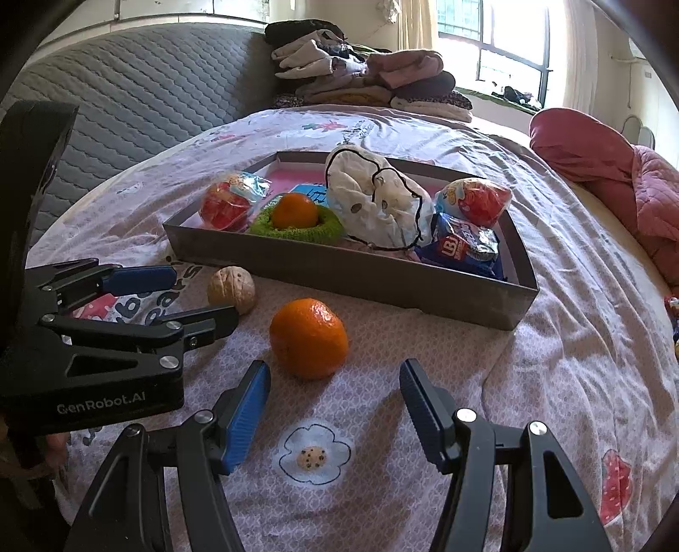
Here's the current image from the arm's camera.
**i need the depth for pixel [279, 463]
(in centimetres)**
10.0

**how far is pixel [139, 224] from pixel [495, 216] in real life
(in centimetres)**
40.3

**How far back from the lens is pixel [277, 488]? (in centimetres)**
9.2

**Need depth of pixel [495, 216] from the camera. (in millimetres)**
184

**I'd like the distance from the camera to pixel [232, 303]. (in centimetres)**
14.3

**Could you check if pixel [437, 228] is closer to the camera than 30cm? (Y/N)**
Y.

